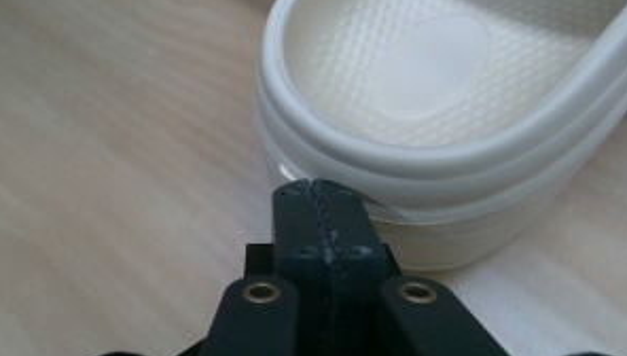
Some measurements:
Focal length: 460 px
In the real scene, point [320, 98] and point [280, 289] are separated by 85 millimeters, point to point.
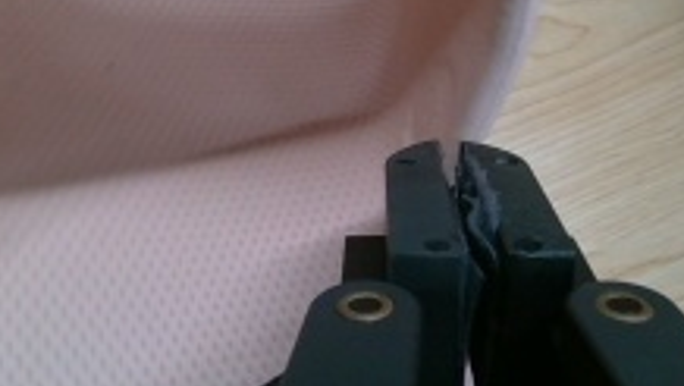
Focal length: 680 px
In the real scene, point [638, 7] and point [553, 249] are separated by 133 millimeters, point to point.
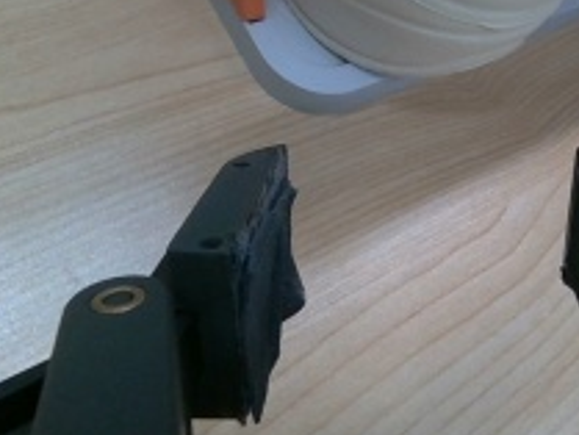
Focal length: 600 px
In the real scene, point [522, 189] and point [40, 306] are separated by 145 millimeters, point to point.
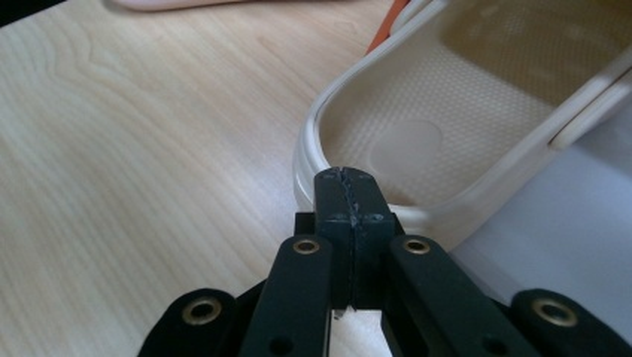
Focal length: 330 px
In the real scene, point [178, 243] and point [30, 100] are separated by 163 millimeters, point to point.
